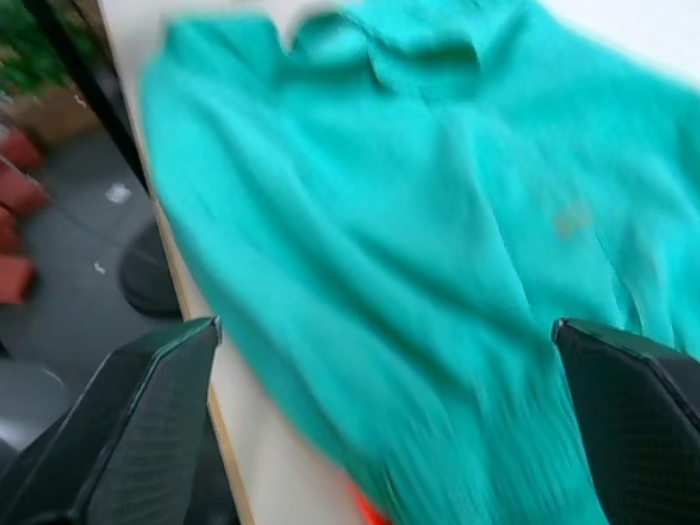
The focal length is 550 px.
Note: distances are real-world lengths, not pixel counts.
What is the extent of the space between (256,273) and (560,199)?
0.12 meters

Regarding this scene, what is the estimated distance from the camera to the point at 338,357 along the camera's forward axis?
194 millimetres

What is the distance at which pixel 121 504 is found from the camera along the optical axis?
2.43 inches

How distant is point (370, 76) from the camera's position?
312 mm

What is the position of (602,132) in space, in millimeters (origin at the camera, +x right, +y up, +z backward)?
(111, 57, -240)

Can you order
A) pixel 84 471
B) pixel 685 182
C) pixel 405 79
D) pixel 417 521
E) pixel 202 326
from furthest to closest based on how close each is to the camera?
pixel 405 79
pixel 685 182
pixel 417 521
pixel 202 326
pixel 84 471

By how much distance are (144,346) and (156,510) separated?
24mm

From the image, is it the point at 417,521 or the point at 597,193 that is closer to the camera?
the point at 417,521

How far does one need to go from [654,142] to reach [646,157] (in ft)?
0.04

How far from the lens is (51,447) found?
0.209ft

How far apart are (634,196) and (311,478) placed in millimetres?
157

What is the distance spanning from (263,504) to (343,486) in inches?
1.14

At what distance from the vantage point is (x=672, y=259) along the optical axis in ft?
0.59

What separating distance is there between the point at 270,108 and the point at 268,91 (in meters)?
0.02

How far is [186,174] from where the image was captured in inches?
10.47

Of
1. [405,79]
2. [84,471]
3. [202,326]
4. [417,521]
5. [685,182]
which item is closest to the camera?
[84,471]

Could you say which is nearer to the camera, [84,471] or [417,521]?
[84,471]

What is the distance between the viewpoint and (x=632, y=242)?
0.19 m

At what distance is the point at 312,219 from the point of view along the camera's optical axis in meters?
0.23

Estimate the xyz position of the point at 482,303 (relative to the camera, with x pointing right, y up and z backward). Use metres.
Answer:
(0.045, -0.014, -0.188)

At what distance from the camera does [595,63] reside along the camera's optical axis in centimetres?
26.5

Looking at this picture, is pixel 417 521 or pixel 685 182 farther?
pixel 685 182

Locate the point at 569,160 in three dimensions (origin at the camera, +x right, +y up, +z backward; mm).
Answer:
(94, 44, -234)
